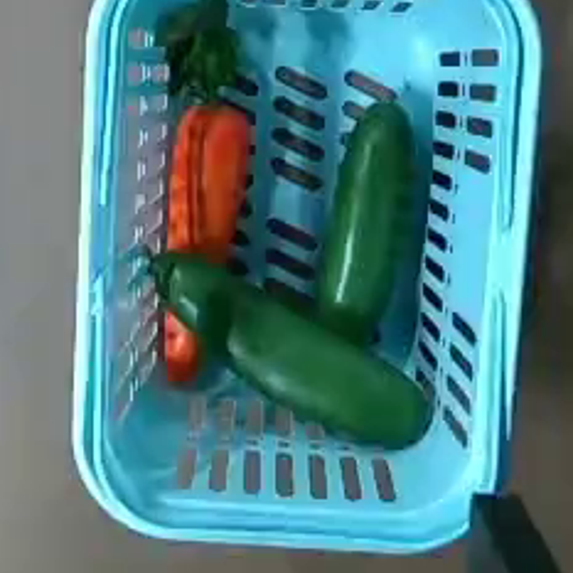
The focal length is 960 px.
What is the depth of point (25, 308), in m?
0.587
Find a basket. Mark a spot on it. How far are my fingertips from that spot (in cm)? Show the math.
Where the fingertips would meet: pixel (197, 502), depth ≈ 15.6 cm
Basket: pixel (109, 409), depth ≈ 44.7 cm
Forward = object depth − fingertip depth = 44.7 − 15.6 = 29.1 cm
Right of the fingertips ≈ -5.7 cm
Down from the fingertips ≈ 5.8 cm
Total distance = √(forward² + right² + down²) = √(29.1² + (-5.7)² + 5.8²) = 30.2 cm
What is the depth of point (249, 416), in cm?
54.5
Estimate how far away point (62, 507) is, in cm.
60.0
